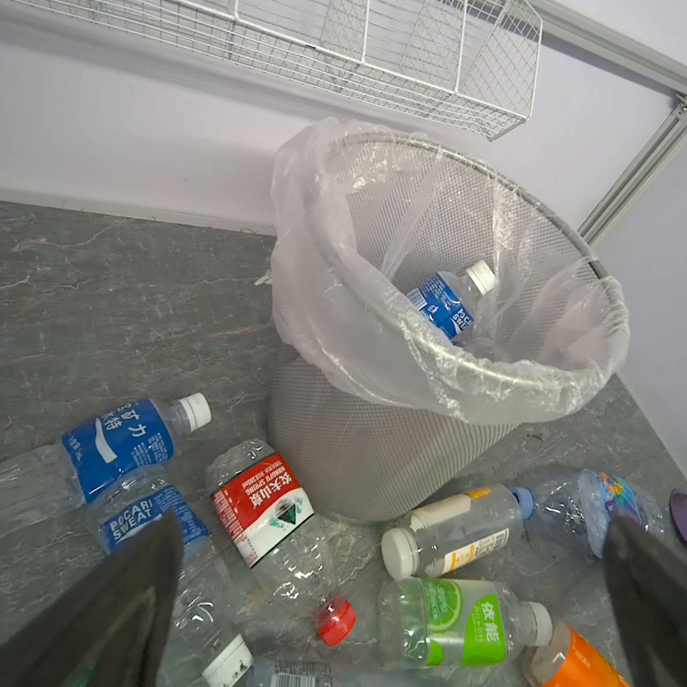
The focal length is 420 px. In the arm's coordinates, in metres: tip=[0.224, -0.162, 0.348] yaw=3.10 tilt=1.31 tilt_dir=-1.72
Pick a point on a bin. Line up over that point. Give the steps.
Bin: at (358, 456)
Where the gripper would land: below the image
Error right in the image ≈ 0.068 m
Error up in the image ≈ 0.141 m
Image right, in the arm's axes = (cos(yaw), sin(yaw)) = (cos(3.10), sin(3.10)) = (-0.999, 0.042)
Image up, in the arm's axes = (-sin(yaw), cos(yaw)) = (-0.042, -0.999)
Move = error right · image right + error up · image up = 0.068 · (-0.999, 0.042) + 0.141 · (-0.042, -0.999) = (-0.074, -0.138) m
New position = tip + move = (0.224, -0.162) + (-0.074, -0.138) = (0.150, -0.300) m
Length of the move = √((-0.074)² + (-0.138)²) = 0.157 m
Lined up to begin with (within 0.02 m)? 0.157 ≥ 0.02, so no
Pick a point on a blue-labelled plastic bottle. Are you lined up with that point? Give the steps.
Blue-labelled plastic bottle: at (449, 307)
Where the gripper would land: below the image
Error right in the image ≈ 0.142 m
Error up in the image ≈ 0.281 m
Image right, in the arm's axes = (cos(yaw), sin(yaw)) = (cos(3.10), sin(3.10)) = (-0.999, 0.042)
Image up, in the arm's axes = (-sin(yaw), cos(yaw)) = (-0.042, -0.999)
Move = error right · image right + error up · image up = 0.142 · (-0.999, 0.042) + 0.281 · (-0.042, -0.999) = (-0.154, -0.275) m
New position = tip + move = (0.224, -0.162) + (-0.154, -0.275) = (0.070, -0.437) m
Length of the move = √((-0.154)² + (-0.275)²) = 0.315 m
Lined up (within 0.02 m)? 0.315 ≥ 0.02, so no
